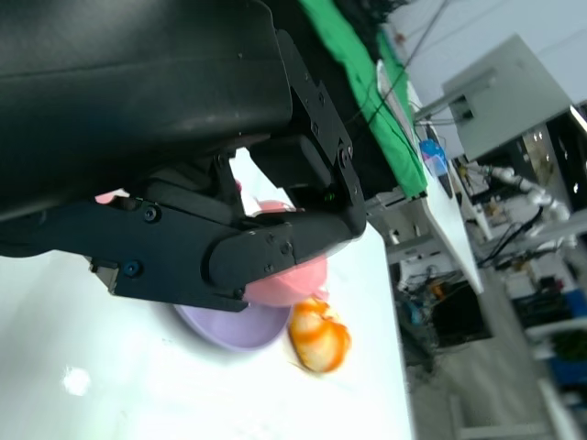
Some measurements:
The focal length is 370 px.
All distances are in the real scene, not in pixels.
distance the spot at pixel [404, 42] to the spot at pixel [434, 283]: 72.5 inches
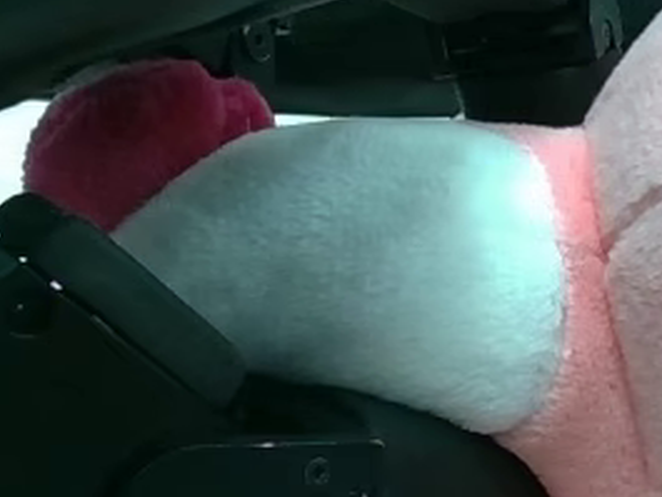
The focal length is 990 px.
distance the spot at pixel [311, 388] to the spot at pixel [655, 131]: 1.8 inches
